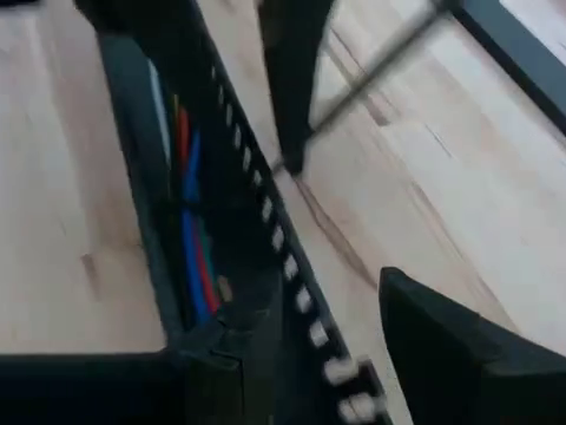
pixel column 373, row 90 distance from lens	264 millimetres
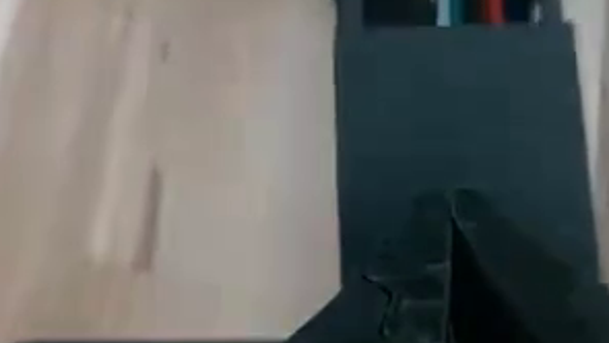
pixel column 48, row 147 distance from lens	204 millimetres
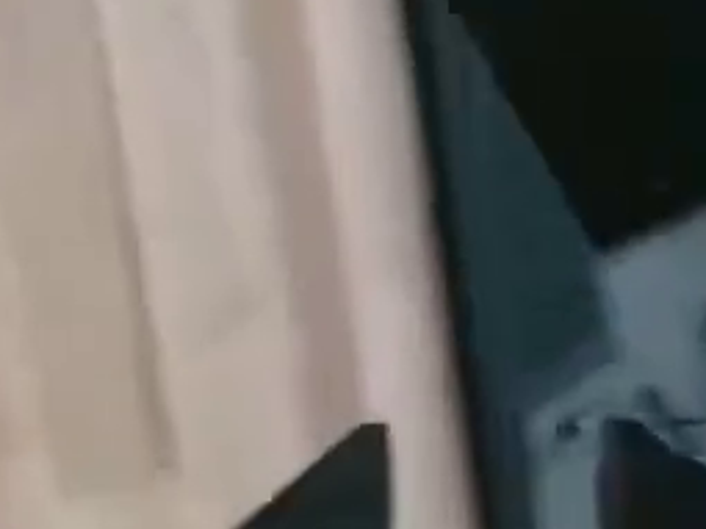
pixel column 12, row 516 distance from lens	259 millimetres
